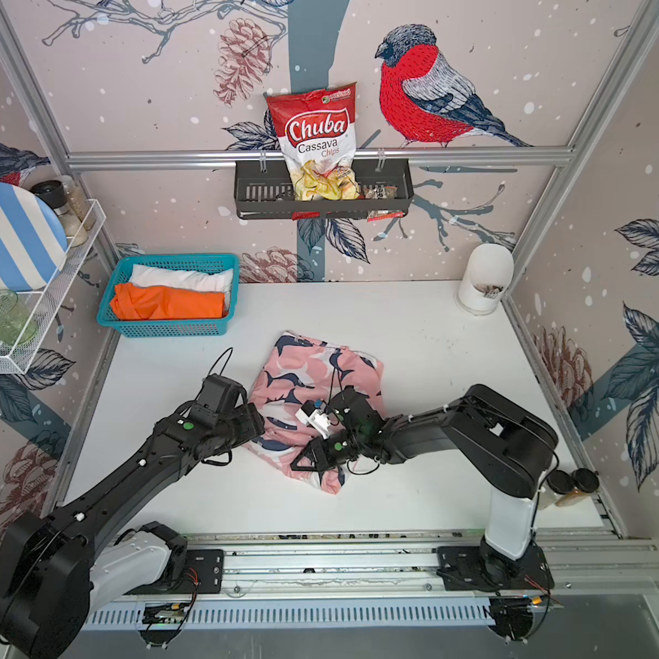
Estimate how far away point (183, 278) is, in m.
1.174
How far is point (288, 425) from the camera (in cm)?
93.5
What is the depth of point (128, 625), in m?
0.707
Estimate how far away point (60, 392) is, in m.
0.962
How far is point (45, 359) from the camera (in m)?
0.913
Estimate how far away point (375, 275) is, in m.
1.261
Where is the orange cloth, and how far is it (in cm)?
(128, 301), 108.1 cm
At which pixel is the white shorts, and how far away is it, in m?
(221, 283), 1.139 m
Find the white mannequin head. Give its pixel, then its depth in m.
(490, 264), 1.100 m
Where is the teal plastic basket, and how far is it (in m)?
(180, 295), 1.118 m
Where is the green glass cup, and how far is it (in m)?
(0, 312), 0.720 m
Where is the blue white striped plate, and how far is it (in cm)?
(5, 237), 74.3 cm
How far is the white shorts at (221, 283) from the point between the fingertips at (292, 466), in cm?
54.3
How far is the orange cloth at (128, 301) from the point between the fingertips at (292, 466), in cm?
61.7
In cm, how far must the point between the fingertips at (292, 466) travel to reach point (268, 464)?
5.5
